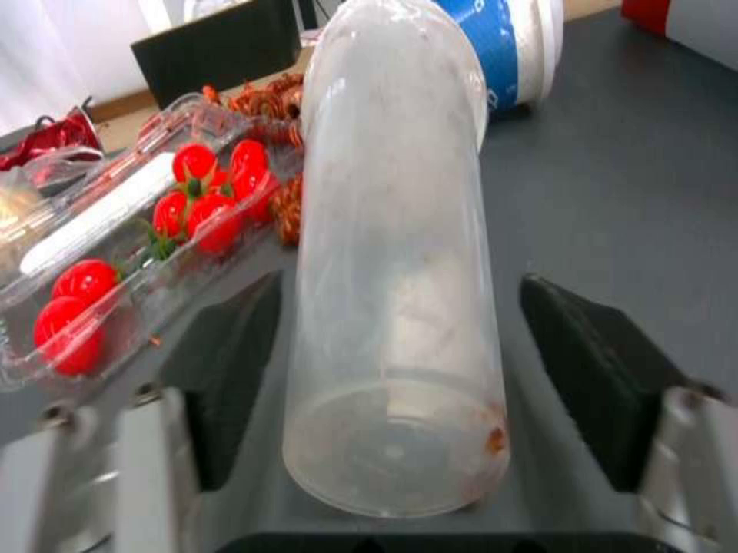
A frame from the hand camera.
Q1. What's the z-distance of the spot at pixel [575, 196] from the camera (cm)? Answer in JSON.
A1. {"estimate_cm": 19.7}

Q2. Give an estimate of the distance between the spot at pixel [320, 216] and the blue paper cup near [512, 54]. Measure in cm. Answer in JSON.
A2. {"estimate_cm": 17.6}

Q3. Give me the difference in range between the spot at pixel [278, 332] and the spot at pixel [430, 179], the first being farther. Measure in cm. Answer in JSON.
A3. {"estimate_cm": 7.2}

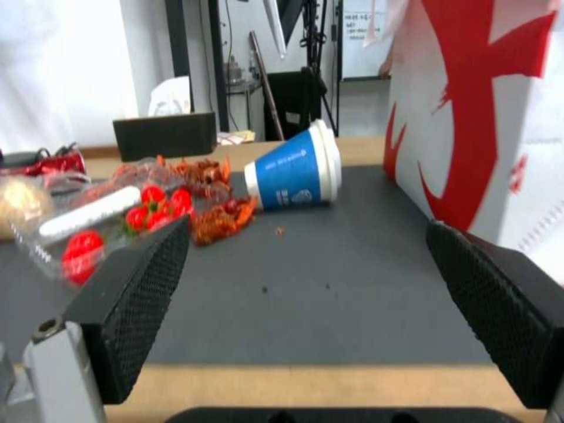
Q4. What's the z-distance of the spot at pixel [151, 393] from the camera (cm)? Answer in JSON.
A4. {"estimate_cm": 19.1}

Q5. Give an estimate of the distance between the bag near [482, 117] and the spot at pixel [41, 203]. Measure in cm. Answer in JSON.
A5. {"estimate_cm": 52.9}

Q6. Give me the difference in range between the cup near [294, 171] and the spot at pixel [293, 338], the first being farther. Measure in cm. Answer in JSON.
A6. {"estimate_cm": 15.8}

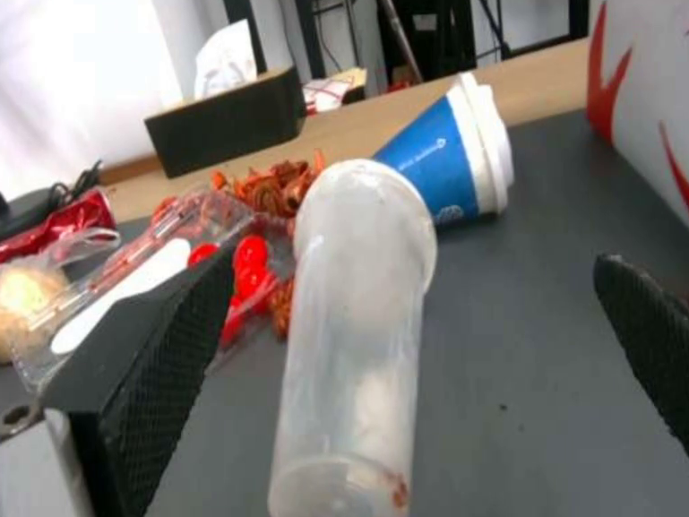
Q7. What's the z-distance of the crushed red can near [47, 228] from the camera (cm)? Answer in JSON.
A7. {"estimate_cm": 54.0}

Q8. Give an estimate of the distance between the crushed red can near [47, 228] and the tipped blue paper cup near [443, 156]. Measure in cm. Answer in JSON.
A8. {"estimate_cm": 47.6}

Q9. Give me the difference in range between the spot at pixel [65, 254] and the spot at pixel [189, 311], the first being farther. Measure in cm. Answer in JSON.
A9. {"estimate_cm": 40.5}

